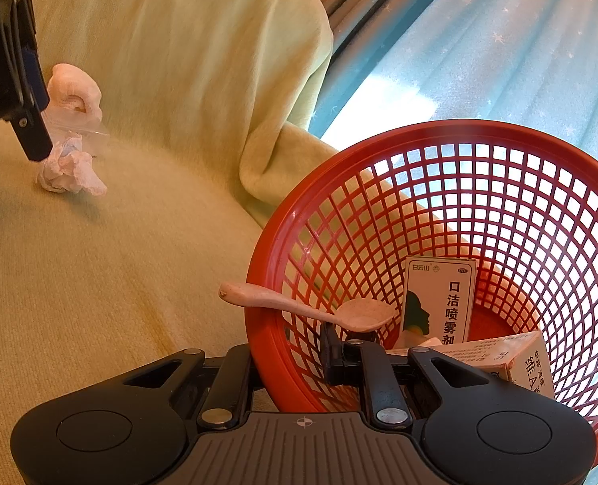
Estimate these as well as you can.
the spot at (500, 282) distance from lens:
17.2 centimetres
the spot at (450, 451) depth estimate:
4.0 centimetres
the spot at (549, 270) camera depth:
13.9 centimetres
